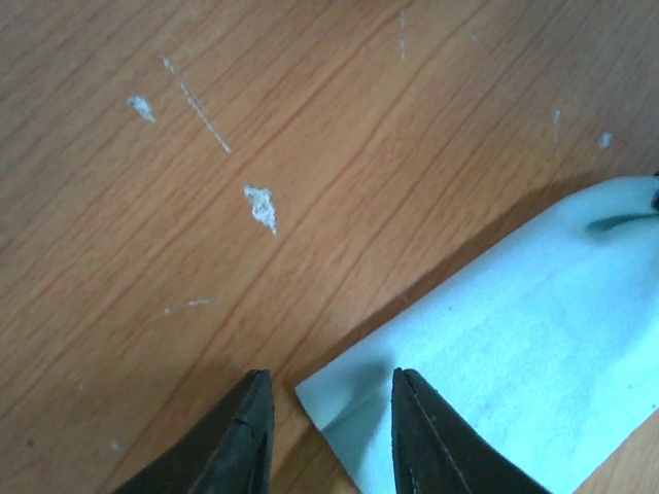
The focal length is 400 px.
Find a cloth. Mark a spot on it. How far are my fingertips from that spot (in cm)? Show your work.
Where the fingertips would meet: at (331, 395), depth ~ 9.5 cm
Cloth: at (515, 350), depth ~ 11.1 cm
Ahead = object depth - fingertip depth = 11.1 - 9.5 = 1.6 cm
Right of the fingertips ~ 5.1 cm
Down from the fingertips ~ -0.7 cm
Distance = sqrt(ahead**2 + right**2 + down**2) = sqrt(1.6**2 + 5.1**2 + (-0.7)**2) = 5.4 cm
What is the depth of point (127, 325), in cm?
9.4
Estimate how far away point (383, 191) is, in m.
0.11
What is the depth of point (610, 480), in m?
0.11
